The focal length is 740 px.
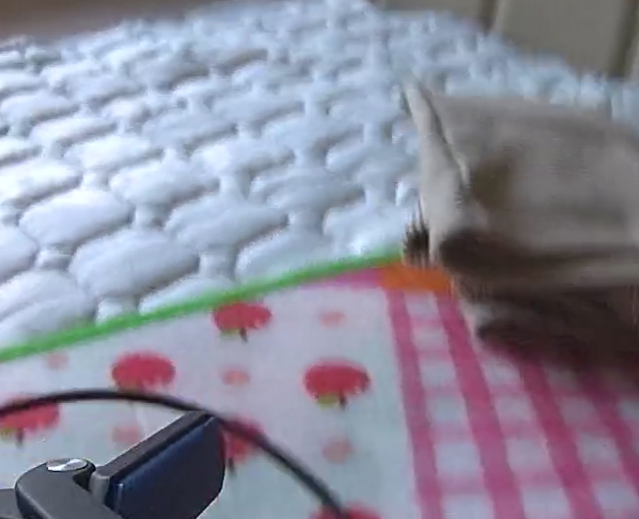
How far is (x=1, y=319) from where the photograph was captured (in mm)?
365

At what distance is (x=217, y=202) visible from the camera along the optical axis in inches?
18.61

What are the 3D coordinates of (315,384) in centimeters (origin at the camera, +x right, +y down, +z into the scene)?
(-0.2, 5.5, 32.6)

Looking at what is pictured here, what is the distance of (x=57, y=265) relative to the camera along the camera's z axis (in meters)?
0.407

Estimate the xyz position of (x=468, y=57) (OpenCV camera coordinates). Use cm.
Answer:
(15.6, -21.8, 76.4)

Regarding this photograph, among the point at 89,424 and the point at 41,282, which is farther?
the point at 41,282

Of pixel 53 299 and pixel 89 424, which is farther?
pixel 53 299

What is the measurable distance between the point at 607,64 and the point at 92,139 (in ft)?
1.787

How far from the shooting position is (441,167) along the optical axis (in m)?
0.363

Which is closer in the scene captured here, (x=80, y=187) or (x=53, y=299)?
(x=53, y=299)

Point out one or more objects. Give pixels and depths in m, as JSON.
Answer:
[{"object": "mat", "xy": [355, 459], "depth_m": 0.289}]

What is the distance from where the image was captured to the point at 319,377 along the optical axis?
1.079 feet

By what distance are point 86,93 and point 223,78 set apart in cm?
12.9

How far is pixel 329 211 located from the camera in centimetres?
47.3

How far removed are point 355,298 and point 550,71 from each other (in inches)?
19.09

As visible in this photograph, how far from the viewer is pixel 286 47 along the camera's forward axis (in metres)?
0.759

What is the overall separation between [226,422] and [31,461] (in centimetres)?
8.4

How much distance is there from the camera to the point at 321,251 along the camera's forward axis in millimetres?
427
